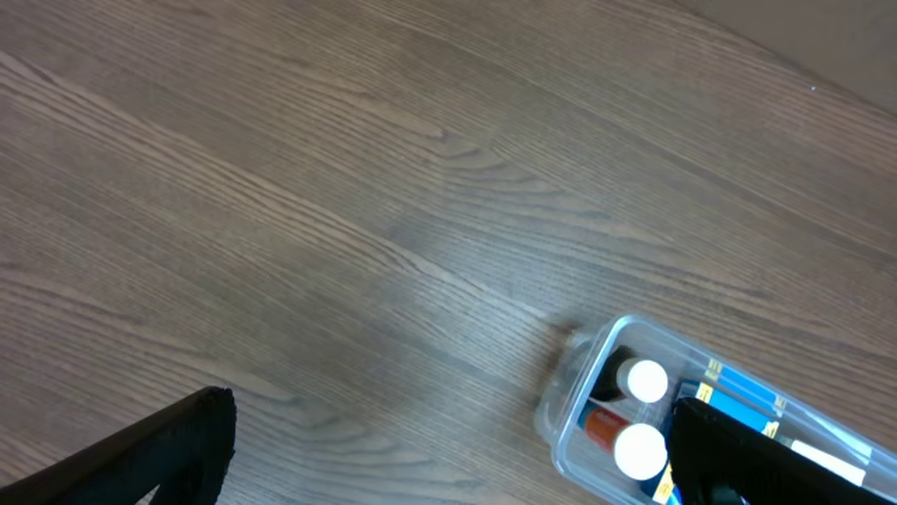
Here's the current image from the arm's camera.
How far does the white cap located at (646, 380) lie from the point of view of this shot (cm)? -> approx. 32.0 cm
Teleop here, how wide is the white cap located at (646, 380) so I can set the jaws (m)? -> approx. 0.030 m
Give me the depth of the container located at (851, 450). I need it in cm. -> approx. 38.1 cm
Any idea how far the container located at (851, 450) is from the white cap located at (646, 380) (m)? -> approx. 0.223 m
